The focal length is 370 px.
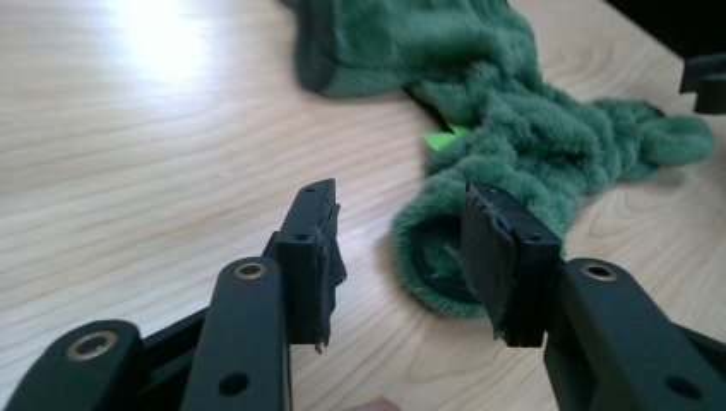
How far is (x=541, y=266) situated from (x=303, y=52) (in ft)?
0.565

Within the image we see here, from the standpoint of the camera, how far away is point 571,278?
65mm

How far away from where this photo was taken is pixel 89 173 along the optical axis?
0.408ft

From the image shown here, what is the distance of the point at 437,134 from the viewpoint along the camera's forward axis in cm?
18.9

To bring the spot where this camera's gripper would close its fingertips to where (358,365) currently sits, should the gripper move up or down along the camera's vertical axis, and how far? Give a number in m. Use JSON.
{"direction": "down", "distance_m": 0.048}

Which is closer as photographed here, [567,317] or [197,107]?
[567,317]

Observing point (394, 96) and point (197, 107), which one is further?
point (394, 96)

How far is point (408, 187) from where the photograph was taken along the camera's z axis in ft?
0.551

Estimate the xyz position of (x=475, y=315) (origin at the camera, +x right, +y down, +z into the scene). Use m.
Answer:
(0.040, 0.039, 0.133)

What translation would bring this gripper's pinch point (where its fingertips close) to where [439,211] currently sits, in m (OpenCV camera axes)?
(0.019, 0.000, 0.028)

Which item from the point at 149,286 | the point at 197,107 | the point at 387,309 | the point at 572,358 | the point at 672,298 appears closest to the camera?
the point at 572,358

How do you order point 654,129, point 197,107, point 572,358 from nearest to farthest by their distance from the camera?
point 572,358, point 197,107, point 654,129

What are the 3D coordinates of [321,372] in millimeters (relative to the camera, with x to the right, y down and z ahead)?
(-13, 50, 111)

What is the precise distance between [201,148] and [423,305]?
4.10 inches

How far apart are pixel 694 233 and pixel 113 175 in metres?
0.300

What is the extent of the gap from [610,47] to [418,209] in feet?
1.209

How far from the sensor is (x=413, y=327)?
129mm

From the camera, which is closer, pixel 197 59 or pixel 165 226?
pixel 165 226

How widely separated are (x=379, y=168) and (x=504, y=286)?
0.102 meters

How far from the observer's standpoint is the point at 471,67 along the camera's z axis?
19.7 centimetres

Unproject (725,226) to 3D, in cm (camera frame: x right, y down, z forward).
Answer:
(23.2, 1.3, 23.7)

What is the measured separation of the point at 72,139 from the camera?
0.130 metres

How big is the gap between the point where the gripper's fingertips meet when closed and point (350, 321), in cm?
4.1

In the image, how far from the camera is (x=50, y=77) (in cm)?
14.1

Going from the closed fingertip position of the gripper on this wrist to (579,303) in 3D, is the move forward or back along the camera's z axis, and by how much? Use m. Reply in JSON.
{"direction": "back", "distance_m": 0.051}

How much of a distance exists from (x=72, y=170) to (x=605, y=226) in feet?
0.783

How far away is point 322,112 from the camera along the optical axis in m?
0.179
